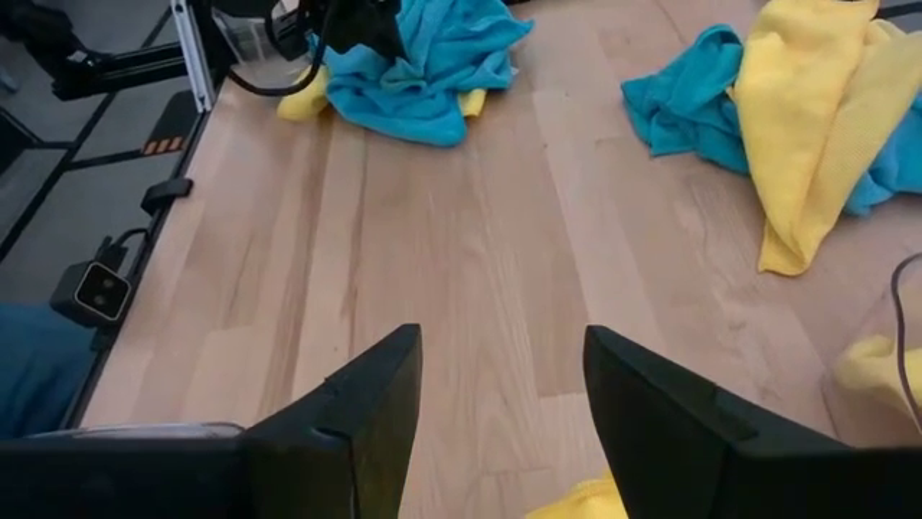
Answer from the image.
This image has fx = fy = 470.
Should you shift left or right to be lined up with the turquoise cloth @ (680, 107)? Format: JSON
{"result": "right"}
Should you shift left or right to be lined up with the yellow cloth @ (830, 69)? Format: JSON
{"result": "right"}
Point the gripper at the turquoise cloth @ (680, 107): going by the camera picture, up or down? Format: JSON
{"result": "up"}
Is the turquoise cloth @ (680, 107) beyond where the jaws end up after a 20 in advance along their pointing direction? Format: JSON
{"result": false}
